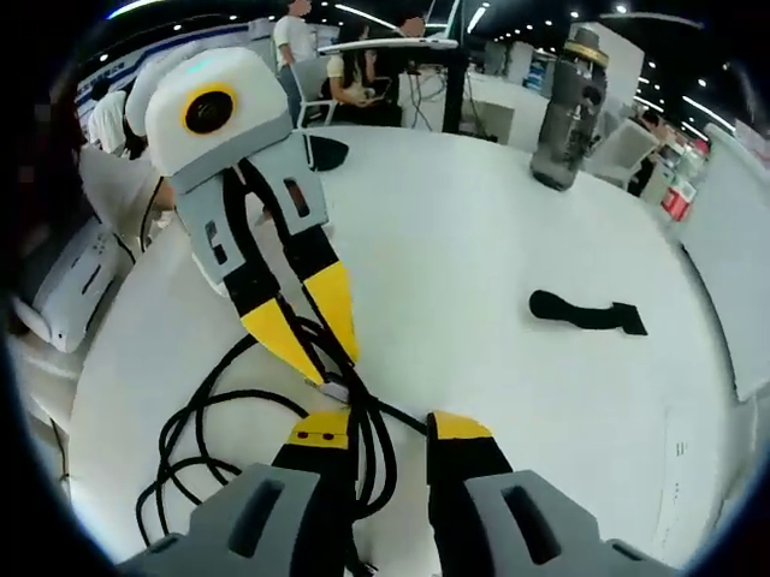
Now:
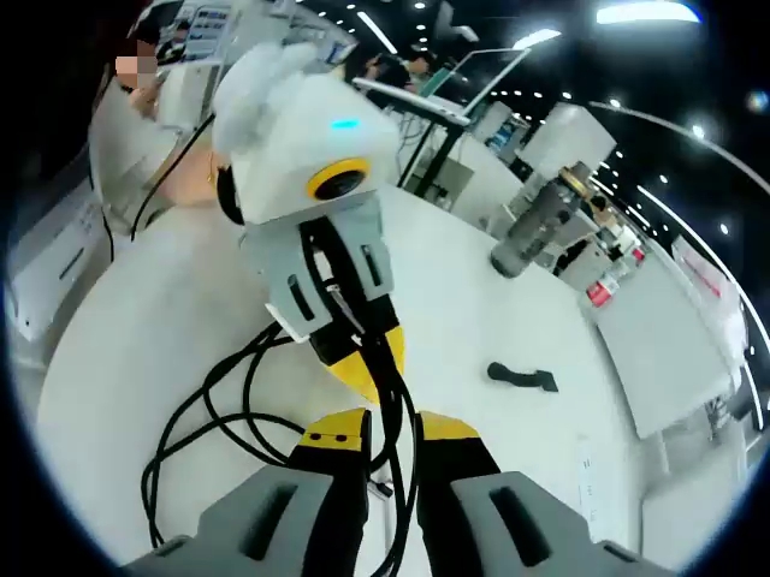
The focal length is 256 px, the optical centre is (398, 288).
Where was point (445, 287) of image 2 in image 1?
[465, 210]
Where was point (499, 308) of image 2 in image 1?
[549, 225]
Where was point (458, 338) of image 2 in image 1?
[484, 267]
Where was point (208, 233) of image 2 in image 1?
hidden
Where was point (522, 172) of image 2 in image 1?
hidden
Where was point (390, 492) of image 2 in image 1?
hidden
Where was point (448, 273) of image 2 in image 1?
[470, 194]
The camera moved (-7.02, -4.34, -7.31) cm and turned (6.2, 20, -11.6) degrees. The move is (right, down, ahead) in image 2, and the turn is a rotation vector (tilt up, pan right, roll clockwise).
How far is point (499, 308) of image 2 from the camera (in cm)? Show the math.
In image 1: (549, 225)
Lens distortion: too large to triangulate
Depth by eye ≈ 35.6 cm
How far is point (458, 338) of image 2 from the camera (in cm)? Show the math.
In image 1: (484, 267)
Lens distortion: small
With the camera's turn undone = (484, 267) rotated by (-6.2, -20, 11.6) degrees = (392, 303)
Disparity in x = 392 − 458 = -66 px
Pixels from centre = 392 − 398 = -6 px
Depth = (focal length × move right − pixels from centre × move ahead) ÷ disparity = (256 × (-7.02) − (-6) × (-7.31)) ÷ (-66) = (-1797.12 − 43.86) ÷ (-66) = -1840.98 ÷ (-66) = 27.9 cm
